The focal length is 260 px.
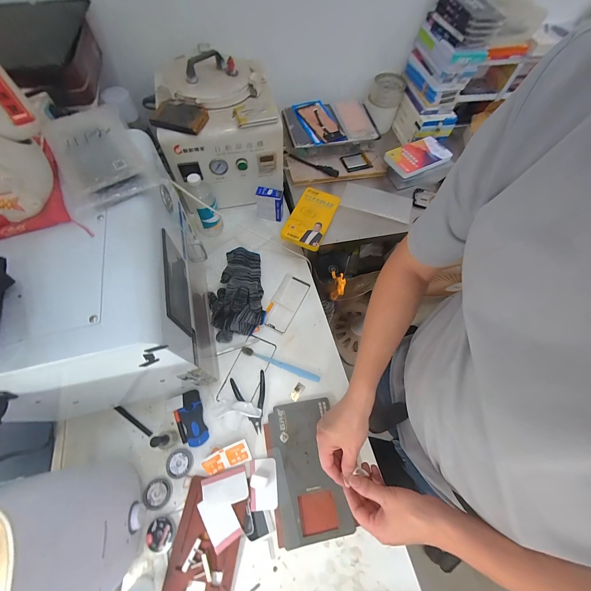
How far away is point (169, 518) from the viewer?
1.479ft

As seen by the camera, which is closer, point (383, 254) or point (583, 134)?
point (583, 134)

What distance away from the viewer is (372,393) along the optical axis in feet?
1.262

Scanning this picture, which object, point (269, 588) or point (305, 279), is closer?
point (269, 588)

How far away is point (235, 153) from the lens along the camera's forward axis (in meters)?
0.616

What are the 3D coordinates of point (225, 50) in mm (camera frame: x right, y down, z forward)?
(-169, -592, 617)

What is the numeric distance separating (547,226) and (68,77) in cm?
73.9

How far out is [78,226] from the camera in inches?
12.60

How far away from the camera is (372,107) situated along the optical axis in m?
0.805

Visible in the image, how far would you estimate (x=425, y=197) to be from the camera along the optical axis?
0.745 meters

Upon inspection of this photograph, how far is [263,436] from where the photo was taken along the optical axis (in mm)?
513

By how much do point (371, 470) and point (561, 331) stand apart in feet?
1.098

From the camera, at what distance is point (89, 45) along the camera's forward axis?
1.852 ft

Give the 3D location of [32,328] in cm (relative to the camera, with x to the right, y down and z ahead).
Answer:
(-27.0, 3.4, 26.2)

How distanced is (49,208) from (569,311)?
1.754ft

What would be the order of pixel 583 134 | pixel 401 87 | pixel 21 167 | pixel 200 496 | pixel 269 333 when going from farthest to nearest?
pixel 401 87 > pixel 269 333 > pixel 200 496 > pixel 21 167 > pixel 583 134

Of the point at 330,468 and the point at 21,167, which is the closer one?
the point at 21,167

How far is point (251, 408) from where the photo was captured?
1.720 feet

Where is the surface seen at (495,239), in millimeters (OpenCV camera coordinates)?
(174, -48, 221)

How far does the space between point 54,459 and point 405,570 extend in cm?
65.7

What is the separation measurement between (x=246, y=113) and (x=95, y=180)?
391mm

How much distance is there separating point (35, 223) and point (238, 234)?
438 millimetres

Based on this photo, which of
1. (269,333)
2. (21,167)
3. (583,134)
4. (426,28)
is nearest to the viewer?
(583,134)
